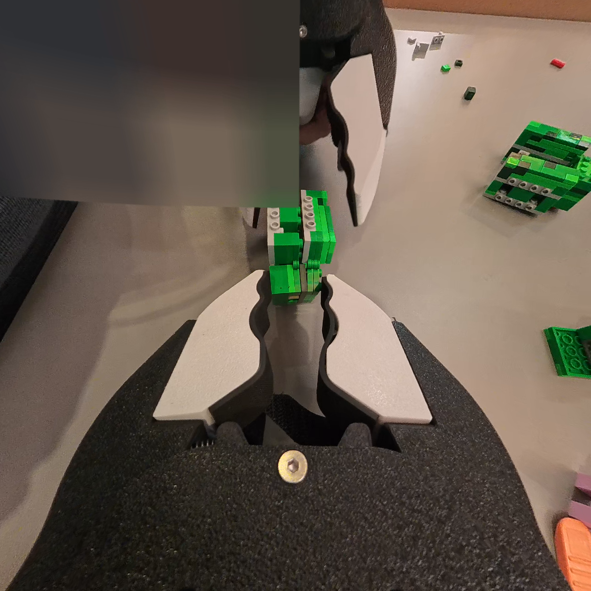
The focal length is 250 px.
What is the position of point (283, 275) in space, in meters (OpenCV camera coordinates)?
(-0.006, -0.011, 0.133)

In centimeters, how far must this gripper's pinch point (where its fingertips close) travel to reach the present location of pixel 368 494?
10.9

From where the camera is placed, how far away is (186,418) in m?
0.062

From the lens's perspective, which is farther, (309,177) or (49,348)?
(309,177)

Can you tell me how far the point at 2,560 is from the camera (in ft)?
0.393

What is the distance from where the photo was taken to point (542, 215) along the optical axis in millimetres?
218

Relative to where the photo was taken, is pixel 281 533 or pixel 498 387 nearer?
pixel 281 533

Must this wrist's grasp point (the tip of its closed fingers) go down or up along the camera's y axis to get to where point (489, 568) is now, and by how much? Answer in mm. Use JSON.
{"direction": "down", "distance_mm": 52}

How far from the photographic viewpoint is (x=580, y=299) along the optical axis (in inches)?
7.31

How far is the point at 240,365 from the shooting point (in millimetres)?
75

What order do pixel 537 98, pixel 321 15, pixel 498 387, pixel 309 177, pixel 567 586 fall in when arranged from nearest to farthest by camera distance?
1. pixel 567 586
2. pixel 321 15
3. pixel 498 387
4. pixel 309 177
5. pixel 537 98

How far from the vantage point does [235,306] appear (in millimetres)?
101

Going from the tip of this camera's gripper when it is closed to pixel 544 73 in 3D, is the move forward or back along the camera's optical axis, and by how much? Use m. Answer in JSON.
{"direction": "forward", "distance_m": 0.169}

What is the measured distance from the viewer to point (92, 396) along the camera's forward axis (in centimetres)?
15.0

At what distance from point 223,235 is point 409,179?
0.179 m

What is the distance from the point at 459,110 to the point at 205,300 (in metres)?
0.338

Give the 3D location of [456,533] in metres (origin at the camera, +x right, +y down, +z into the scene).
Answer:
(0.027, 0.040, 0.041)

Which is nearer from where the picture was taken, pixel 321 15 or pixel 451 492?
pixel 451 492

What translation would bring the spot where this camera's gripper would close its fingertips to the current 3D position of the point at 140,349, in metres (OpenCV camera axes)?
(-0.102, 0.045, 0.019)

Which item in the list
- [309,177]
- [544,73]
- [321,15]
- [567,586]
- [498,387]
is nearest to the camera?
[567,586]

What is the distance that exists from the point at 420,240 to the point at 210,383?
0.197 m

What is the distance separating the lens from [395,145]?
25.0 centimetres

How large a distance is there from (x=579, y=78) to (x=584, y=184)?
0.835 feet

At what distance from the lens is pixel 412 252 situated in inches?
7.84

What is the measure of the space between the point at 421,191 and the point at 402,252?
2.85 inches

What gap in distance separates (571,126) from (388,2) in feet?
1.034

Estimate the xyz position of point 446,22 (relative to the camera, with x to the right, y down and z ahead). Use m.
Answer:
(0.219, -0.395, 0.360)
